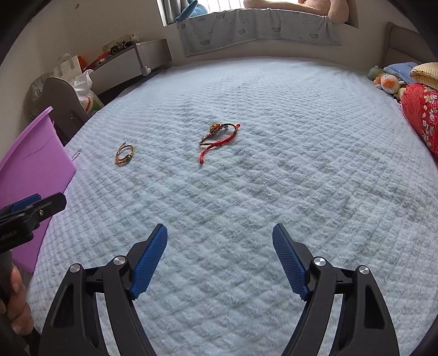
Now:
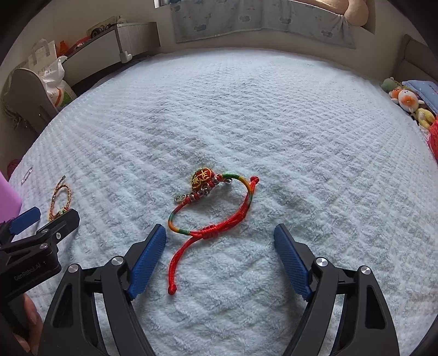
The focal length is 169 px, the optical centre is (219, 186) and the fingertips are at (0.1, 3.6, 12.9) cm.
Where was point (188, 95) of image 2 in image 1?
[203, 96]
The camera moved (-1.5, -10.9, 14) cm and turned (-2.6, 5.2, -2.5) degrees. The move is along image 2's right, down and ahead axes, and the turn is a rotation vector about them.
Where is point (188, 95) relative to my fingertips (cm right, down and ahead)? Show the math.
Same point in image 1: (203, 96)
Lens distortion: too large to triangulate
Depth ≈ 25.8 cm
Right of the camera ≈ -5.5 cm
Down from the camera ≈ -15.9 cm
From the fingertips = (right, down, depth) - fingertips = (-5.5, -15.9, 25.8) - (0.1, 3.6, 12.9) = (-5.6, -19.5, 12.9) cm
Between the fingers? no
